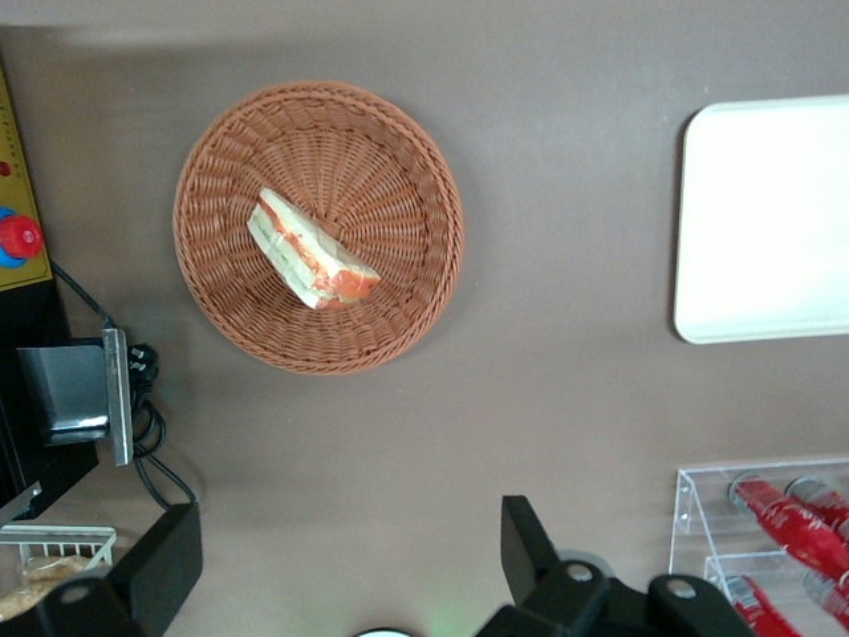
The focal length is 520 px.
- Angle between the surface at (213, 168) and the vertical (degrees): 31
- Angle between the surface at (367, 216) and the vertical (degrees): 90
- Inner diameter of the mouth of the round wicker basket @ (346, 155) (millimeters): 276
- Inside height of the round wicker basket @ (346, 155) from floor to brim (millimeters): 45
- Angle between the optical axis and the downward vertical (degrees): 12
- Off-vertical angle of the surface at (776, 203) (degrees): 89
